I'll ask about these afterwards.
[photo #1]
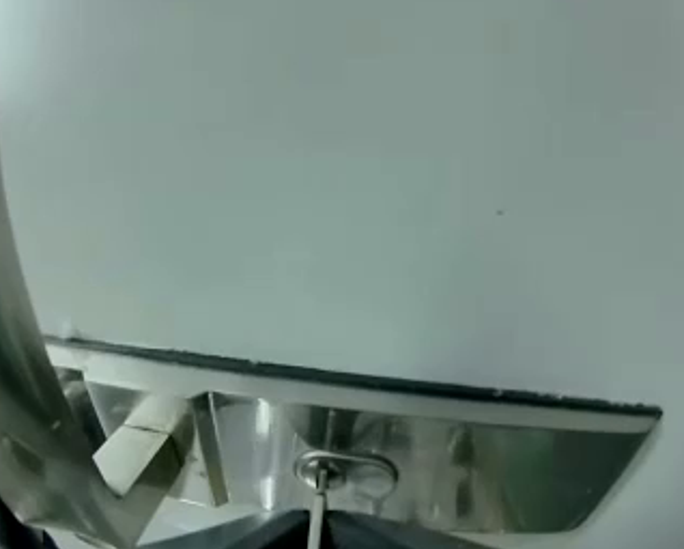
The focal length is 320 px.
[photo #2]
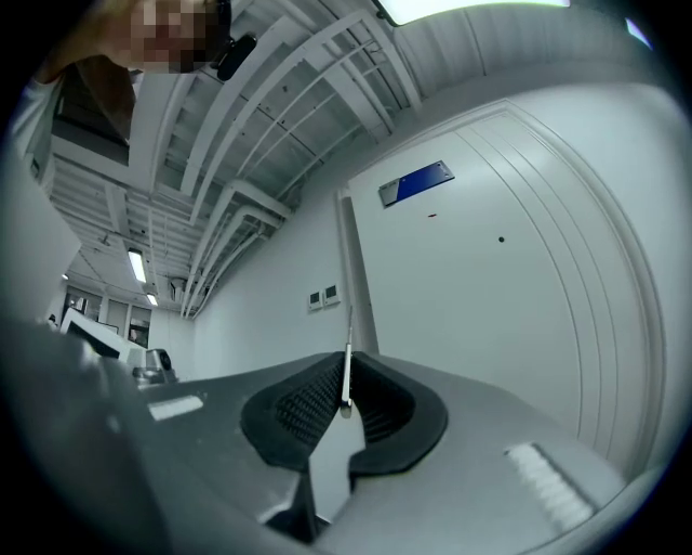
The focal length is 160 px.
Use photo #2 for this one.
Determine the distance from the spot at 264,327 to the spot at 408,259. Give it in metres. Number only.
1.016

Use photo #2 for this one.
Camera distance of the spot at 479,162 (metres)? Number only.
0.422

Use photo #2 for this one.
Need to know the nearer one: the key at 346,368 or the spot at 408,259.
key at 346,368

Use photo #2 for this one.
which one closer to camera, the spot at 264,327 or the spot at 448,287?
spot at 448,287

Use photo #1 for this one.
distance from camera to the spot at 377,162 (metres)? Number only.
0.097

